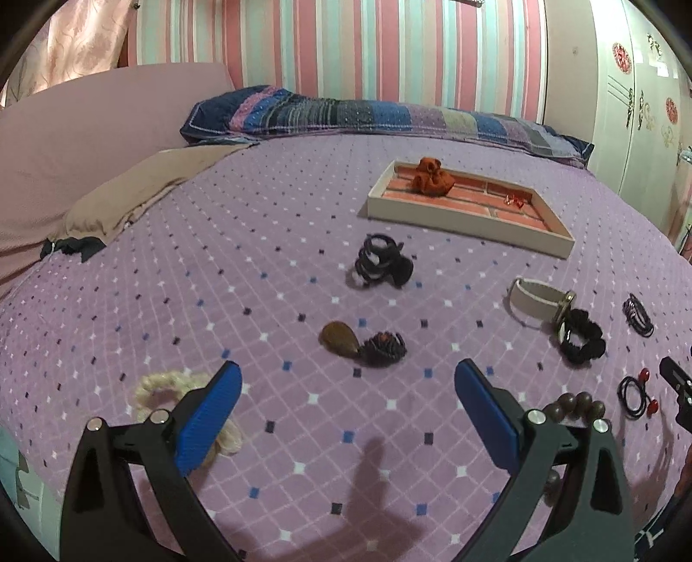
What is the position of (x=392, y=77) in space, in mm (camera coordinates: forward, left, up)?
(1329, -302, 1341)

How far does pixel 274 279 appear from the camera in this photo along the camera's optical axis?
272 mm

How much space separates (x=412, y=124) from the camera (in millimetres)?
992

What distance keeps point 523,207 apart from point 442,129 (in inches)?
29.94

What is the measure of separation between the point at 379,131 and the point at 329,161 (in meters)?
0.52

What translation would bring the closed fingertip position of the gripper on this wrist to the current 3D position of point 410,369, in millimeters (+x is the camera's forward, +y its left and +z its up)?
(60, -49, -30)

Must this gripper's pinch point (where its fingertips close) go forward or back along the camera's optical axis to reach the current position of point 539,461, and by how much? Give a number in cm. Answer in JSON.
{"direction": "back", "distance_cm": 8.7}

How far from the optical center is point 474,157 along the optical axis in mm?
763

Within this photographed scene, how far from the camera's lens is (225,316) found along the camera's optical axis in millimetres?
231

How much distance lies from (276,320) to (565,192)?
0.88 metres

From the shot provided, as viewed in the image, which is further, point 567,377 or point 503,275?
point 503,275

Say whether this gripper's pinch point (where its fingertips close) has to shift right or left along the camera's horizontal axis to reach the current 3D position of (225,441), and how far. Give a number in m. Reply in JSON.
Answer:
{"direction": "left", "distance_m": 0.079}

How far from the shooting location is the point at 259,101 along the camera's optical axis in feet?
3.64

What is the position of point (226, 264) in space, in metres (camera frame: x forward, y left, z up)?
(0.294, 0.143, 0.023)

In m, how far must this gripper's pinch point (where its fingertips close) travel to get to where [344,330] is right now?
0.08

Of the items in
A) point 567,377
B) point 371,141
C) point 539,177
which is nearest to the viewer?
point 567,377

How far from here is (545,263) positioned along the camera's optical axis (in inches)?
11.66

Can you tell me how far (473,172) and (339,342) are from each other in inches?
24.46

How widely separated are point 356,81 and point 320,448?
188.0 centimetres

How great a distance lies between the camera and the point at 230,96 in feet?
3.66

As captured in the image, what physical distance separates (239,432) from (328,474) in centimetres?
6.7

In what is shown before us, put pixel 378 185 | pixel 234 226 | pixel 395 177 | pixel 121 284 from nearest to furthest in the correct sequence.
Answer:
pixel 121 284, pixel 234 226, pixel 378 185, pixel 395 177

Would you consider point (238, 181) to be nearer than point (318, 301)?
No

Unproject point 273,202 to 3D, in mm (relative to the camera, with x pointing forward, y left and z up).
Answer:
(438, 126, 142)

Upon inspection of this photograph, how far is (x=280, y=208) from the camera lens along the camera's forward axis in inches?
16.40

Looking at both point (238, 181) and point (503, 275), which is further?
point (238, 181)

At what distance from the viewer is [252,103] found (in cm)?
109.0
